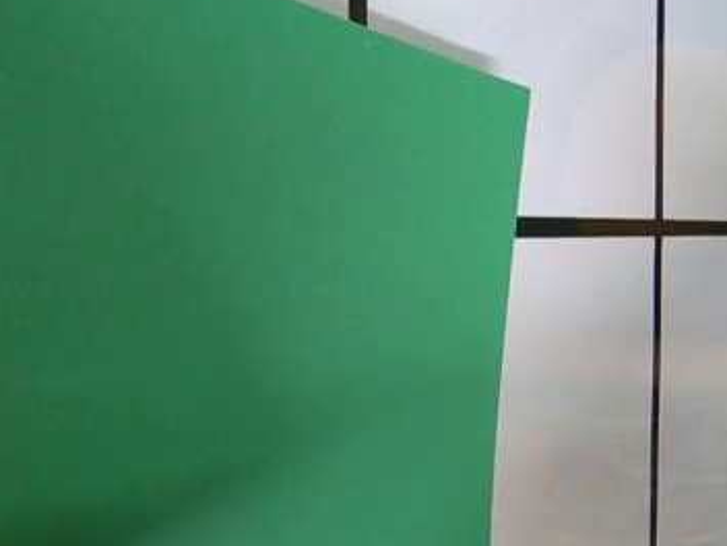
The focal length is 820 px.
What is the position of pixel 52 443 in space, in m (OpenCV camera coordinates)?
(-0.035, 0.019, 0.088)

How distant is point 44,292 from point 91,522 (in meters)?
0.027

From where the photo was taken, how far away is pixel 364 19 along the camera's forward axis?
126 millimetres

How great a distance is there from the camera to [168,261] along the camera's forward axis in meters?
0.098

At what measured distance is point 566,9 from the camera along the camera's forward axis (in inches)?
6.57

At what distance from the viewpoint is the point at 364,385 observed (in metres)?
0.123

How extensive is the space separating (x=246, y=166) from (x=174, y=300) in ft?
0.067

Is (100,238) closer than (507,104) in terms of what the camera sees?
Yes

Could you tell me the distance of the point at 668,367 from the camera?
203 mm

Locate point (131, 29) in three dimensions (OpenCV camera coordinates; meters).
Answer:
(-0.027, -0.028, 0.094)

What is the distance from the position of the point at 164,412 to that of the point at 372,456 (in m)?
0.039

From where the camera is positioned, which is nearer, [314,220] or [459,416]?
[314,220]

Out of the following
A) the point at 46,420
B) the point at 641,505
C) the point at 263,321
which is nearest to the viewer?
the point at 46,420

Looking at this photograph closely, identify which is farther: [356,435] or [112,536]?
[356,435]

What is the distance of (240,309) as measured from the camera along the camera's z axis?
106mm

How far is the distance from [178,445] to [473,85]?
79 mm

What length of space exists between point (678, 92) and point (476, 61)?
8.0cm

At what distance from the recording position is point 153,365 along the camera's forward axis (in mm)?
97

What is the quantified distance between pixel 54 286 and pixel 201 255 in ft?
0.065

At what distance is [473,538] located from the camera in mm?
144

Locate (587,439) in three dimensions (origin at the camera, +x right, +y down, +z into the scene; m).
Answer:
(0.048, 0.036, 0.175)

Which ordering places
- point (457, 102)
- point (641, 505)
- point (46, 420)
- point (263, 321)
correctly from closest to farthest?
point (46, 420), point (263, 321), point (457, 102), point (641, 505)

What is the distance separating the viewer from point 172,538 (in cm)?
9.9
